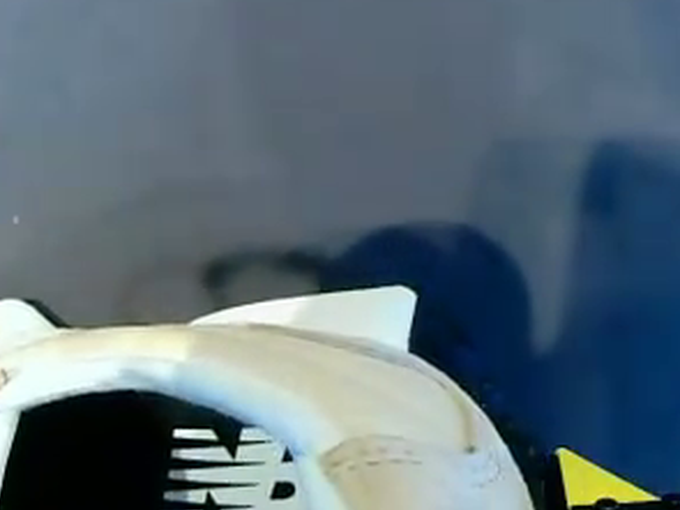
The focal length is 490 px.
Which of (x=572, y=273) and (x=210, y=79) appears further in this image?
(x=210, y=79)

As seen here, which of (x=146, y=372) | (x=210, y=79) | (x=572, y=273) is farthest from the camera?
(x=210, y=79)

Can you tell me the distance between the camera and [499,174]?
0.160 m

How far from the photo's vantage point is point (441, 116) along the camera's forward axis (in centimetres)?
16.5

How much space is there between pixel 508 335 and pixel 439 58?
0.103 m

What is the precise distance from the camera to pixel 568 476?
91 millimetres

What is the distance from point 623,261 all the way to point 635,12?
0.116 metres

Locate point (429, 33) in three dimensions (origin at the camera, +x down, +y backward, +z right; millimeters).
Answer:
(-84, -170, 29)

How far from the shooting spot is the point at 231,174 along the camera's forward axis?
168 mm

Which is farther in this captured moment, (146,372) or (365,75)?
(365,75)

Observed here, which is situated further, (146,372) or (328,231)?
(328,231)

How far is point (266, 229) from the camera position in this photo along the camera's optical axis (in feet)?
0.538

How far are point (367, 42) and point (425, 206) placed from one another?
0.067 metres

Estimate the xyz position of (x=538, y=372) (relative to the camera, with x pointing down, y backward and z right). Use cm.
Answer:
(4.0, -15.0, 6.5)

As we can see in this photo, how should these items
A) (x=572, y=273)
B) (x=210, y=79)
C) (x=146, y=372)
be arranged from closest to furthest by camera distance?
(x=146, y=372) → (x=572, y=273) → (x=210, y=79)

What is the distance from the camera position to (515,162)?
0.526 feet

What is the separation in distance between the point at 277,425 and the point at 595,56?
17.6 cm

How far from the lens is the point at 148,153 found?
0.172 metres

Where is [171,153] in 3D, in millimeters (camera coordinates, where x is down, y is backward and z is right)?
(-36, -171, -65)

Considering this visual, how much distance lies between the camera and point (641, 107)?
15.9 cm

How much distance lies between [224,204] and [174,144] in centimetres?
3.3

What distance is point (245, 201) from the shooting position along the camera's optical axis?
0.545 feet

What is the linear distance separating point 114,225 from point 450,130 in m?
0.129
